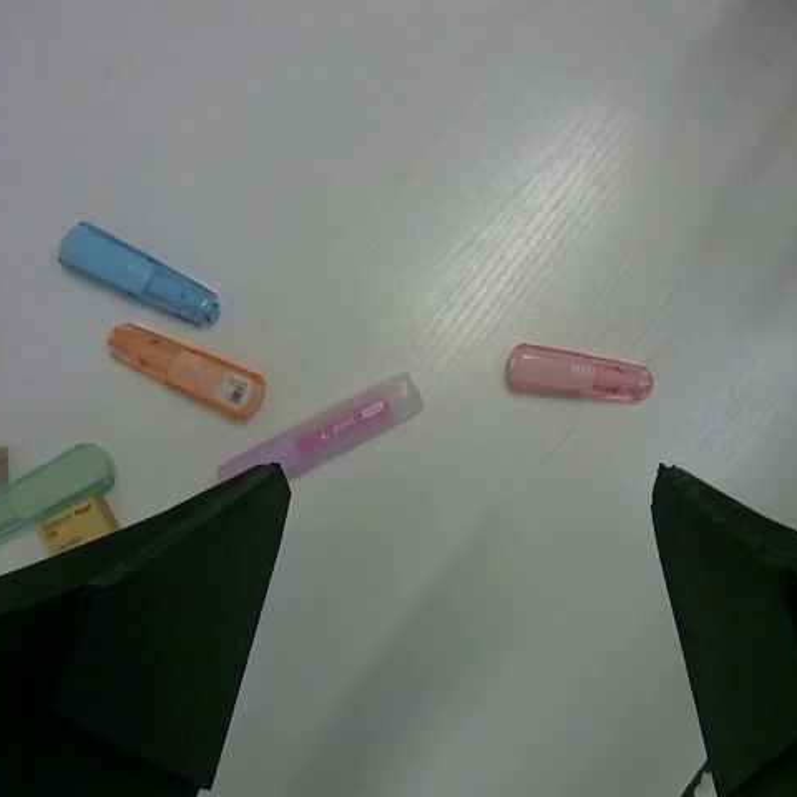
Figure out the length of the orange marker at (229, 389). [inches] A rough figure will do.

close to 3 in

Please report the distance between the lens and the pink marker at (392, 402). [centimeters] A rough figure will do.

That's 36 cm.

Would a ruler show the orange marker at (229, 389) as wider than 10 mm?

Yes.

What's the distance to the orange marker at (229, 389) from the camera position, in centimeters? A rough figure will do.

About 35 cm.

